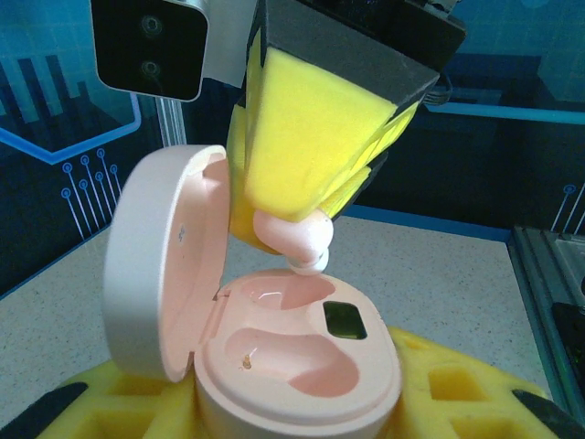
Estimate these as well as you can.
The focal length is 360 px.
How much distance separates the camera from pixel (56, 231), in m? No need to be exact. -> It's about 0.60 metres away.
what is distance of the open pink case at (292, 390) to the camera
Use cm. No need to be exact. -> Roughly 6 centimetres.
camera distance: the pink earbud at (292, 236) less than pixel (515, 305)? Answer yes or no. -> Yes
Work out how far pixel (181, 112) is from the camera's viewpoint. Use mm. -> Looks like 785 millimetres.
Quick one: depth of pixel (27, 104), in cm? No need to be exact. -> 52 centimetres or so.
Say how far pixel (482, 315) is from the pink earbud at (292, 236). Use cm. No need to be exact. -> About 48 centimetres, straight-line.
